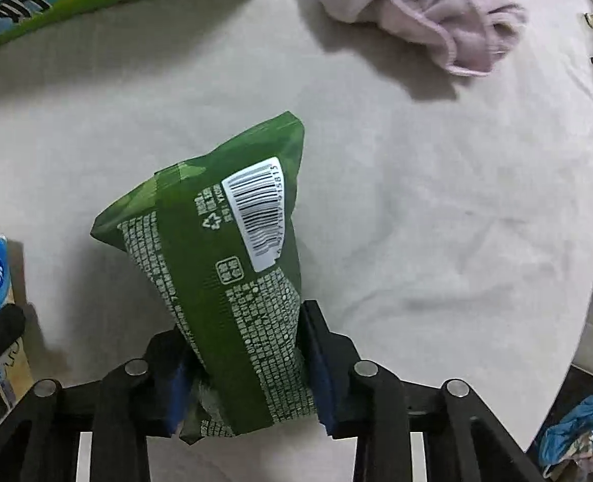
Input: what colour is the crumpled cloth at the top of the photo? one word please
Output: pink
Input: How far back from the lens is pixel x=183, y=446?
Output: 4.9 inches
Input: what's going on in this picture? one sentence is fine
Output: a black gripper is closing around a packet with a barcode on it, over a surface covered with a pale cloth, with a few other items around the edges.
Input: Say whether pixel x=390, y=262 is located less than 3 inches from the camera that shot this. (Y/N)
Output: N
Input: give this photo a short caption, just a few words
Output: gripper holding a packet
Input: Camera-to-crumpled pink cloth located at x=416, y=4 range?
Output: 3.7 inches
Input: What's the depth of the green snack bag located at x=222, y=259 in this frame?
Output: 3.1 inches
